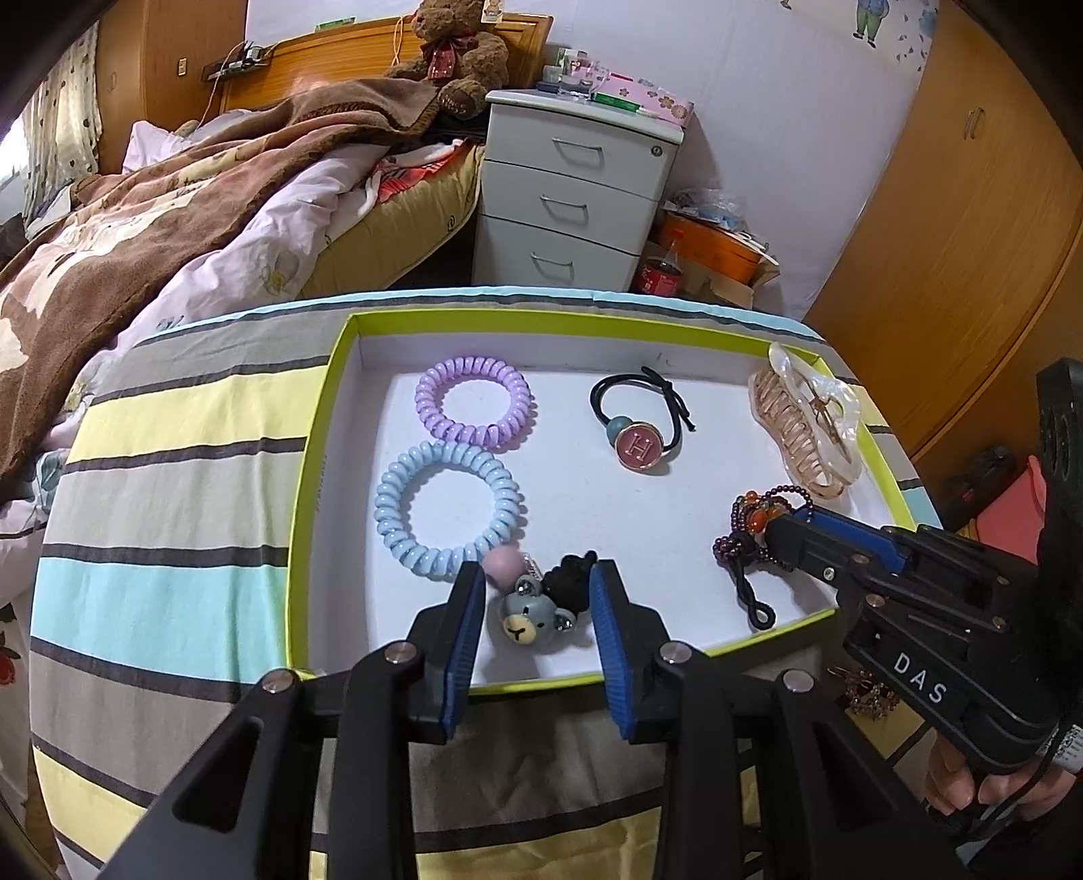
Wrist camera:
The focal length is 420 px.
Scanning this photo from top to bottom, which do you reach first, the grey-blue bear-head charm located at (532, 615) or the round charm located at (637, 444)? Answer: The round charm.
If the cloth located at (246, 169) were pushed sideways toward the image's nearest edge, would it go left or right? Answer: Left.
